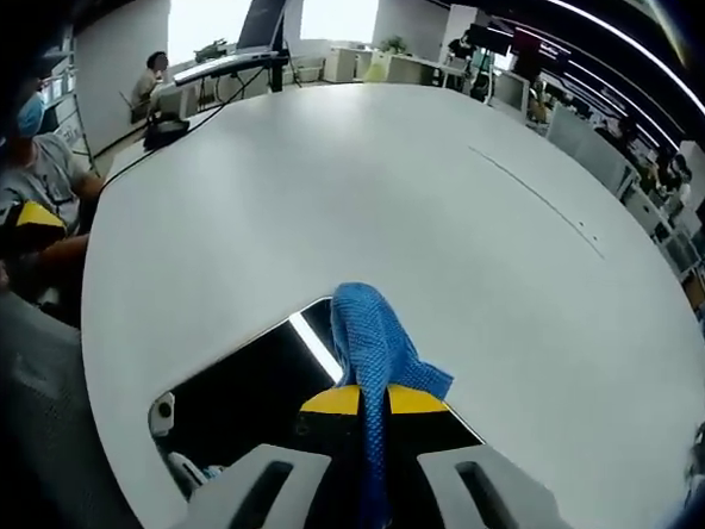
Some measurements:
### Is pixel column 367, row 389 set back farther from the camera than pixel column 169, row 373? Yes or no?
No.

### Is pixel column 518, row 141 set back farther from the camera than pixel column 366, row 381? Yes or no?
Yes.

### Is pixel column 478, row 148 set back farther from the camera than the cloth at column 376, row 354? Yes or no?
Yes.

